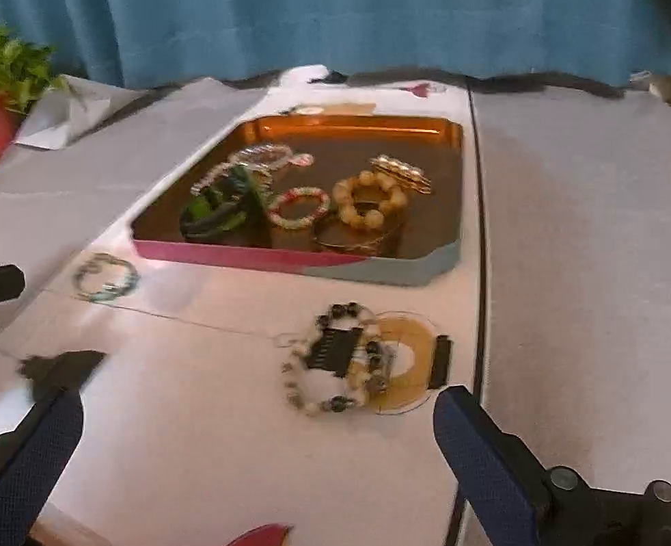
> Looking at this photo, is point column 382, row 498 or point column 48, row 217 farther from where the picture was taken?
Point column 48, row 217
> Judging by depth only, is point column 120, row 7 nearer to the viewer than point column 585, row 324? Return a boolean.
False
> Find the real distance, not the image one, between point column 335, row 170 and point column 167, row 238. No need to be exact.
16 cm
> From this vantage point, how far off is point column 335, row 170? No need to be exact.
38 cm
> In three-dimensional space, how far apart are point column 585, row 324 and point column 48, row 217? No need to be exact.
50 cm
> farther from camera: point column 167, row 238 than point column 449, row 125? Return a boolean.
False
